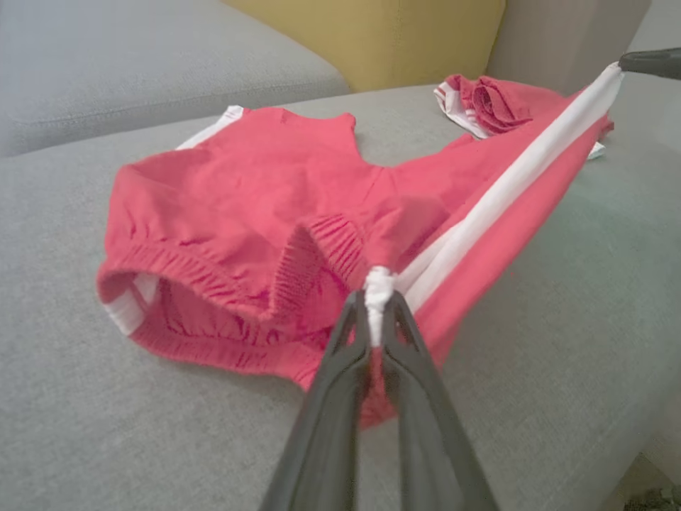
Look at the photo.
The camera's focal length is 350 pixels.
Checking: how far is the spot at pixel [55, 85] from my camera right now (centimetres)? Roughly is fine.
51

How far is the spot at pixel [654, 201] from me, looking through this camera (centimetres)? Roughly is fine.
35

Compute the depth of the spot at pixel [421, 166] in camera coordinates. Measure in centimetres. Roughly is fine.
30

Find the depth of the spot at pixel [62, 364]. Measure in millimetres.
183

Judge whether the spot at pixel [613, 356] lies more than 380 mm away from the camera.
no

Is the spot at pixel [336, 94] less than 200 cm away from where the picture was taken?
yes

